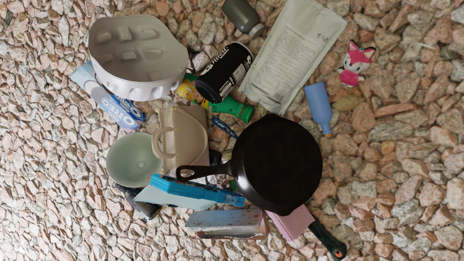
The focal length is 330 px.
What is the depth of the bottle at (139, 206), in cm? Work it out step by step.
Opposite edges: (115, 183), (154, 217)
True span: about 16.0 cm
Span in pixels = sqrt((154 - 115)^2 + (217 - 183)^2) = 52 px
Depth = focal length * true span / span in pixels = 330 * 16.0 / 52 = 101.5 cm
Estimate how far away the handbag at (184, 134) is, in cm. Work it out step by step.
Opposite edges: (174, 102), (174, 177)
True span: about 19.1 cm
Span in pixels = 177 - 102 = 75 px
Depth = focal length * true span / span in pixels = 330 * 19.1 / 75 = 84.0 cm
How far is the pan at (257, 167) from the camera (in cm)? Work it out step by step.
Opposite edges: (179, 166), (297, 208)
True span: about 28.7 cm
Span in pixels = sqrt((297 - 179)^2 + (208 - 166)^2) = 125 px
Depth = focal length * true span / span in pixels = 330 * 28.7 / 125 = 75.8 cm
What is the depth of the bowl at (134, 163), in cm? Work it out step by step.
Opposite edges: (105, 161), (162, 161)
True span: about 17.0 cm
Span in pixels = 162 - 105 = 57 px
Depth = focal length * true span / span in pixels = 330 * 17.0 / 57 = 98.4 cm
